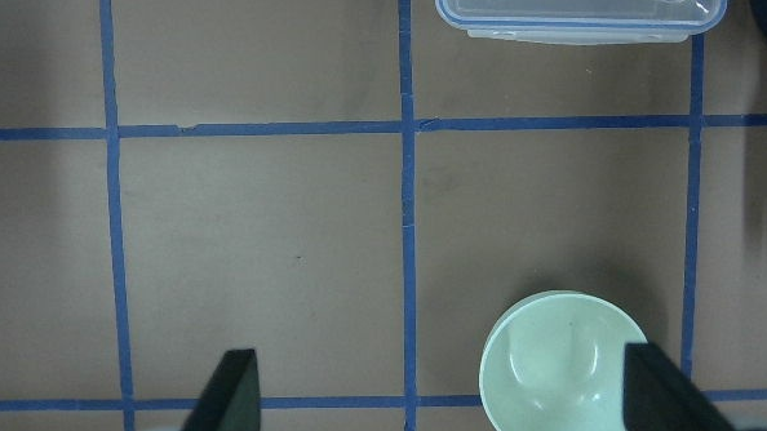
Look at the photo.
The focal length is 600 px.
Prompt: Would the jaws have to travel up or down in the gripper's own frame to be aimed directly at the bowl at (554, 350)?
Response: down

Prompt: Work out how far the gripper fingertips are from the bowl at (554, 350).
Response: 38.4 cm

